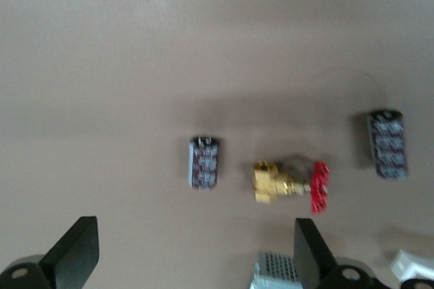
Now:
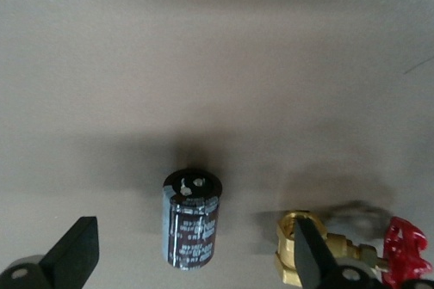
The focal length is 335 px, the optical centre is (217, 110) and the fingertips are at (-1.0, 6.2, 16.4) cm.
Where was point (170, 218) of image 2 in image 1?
[193, 157]
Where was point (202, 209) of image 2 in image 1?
[210, 153]
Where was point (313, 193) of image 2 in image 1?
[272, 149]
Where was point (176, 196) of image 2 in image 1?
[196, 146]
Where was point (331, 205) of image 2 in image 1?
[282, 157]
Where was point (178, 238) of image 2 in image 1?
[197, 170]
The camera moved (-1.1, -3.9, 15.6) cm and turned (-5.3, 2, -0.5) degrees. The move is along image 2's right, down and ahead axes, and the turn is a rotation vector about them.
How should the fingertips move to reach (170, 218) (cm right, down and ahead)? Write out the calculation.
In image 1: (193, 157)
Lens distortion: small
Corrected for the turn = (193, 157) rotated by (5.3, -2, 0.5) degrees = (181, 126)
Disparity in y = 126 − 218 = -92 px
Pixels from centre = 126 − 110 = 16 px
Depth = (focal length × move down − pixels from centre × move ahead) ÷ disparity = (335 × (-3.9) − 16 × 15.6) ÷ (-92) = (-1306.5 − 249.6) ÷ (-92) = -1556.1 ÷ (-92) = 16.9 cm
Right of the camera = (x − centre x) × depth ÷ focal length = (170 − 217) × 16.9 ÷ 335 = -2.4 cm
Down from the camera = (y − centre y) × depth ÷ focal length = (218 − 110) × 16.9 ÷ 335 = 5.4 cm
Offset = (right, down, depth) − fingertips = (-2.4, 5.4, 16.9) − (-1.0, 6.2, 16.4) = (-1.4, -0.8, 0.5) cm
Between the fingers? maybe
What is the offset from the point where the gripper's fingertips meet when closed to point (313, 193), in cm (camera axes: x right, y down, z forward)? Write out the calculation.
In image 1: (272, 149)
Lens distortion: small
Corrected for the turn = (272, 149) rotated by (5.3, -2, 0.5) degrees = (260, 118)
Disparity in y = 118 − 193 = -75 px
Pixels from centre = 118 − 110 = 8 px
Depth = (focal length × move down − pixels from centre × move ahead) ÷ disparity = (335 × (-3.9) − 8 × 15.6) ÷ (-75) = (-1306.5 − 124.8) ÷ (-75) = -1431.3 ÷ (-75) = 19.1 cm
Right of the camera = (x − centre x) × depth ÷ focal length = (313 − 217) × 19.1 ÷ 335 = 5.5 cm
Down from the camera = (y − centre y) × depth ÷ focal length = (193 − 110) × 19.1 ÷ 335 = 4.7 cm
Offset = (right, down, depth) − fingertips = (5.5, 4.7, 19.1) − (-1.0, 6.2, 16.4) = (6.5, -1.5, 2.7) cm
Between the fingers? no
